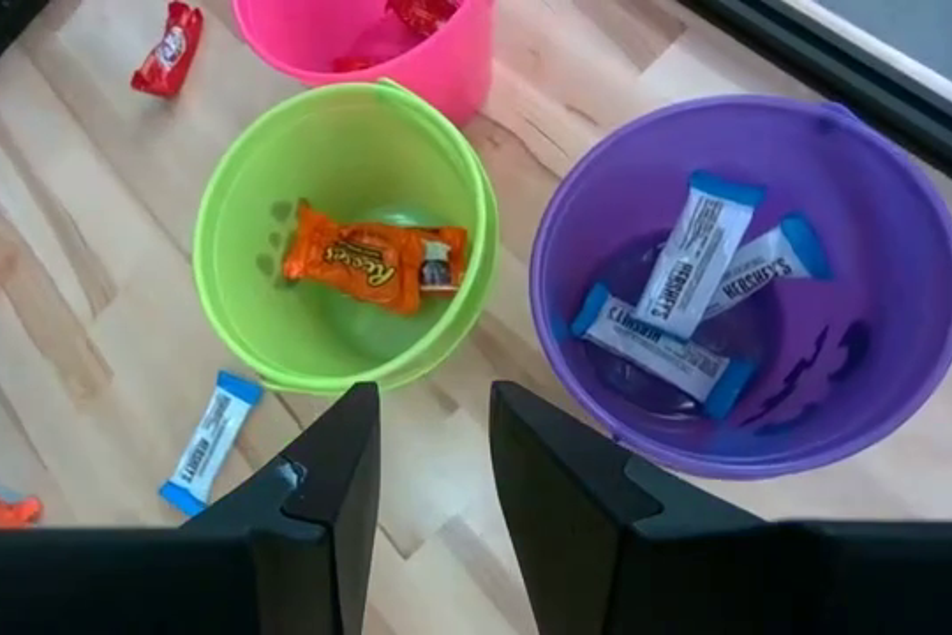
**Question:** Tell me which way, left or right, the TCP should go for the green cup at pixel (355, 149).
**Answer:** left

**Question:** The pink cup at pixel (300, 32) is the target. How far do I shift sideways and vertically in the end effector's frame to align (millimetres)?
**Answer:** 70 to the left, 96 up

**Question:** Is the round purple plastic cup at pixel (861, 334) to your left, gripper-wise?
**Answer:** No

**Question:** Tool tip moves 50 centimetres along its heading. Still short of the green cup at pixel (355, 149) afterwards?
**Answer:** No

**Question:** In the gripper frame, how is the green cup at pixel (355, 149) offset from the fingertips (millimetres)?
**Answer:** 33 to the left, 29 up, 240 forward

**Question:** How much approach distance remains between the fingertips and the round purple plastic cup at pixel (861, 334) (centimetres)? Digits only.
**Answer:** 12.7

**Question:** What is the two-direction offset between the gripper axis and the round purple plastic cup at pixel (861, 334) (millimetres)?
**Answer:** 187 to the right, 37 down

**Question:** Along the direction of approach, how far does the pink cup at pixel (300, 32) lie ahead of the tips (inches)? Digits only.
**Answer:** 12.1

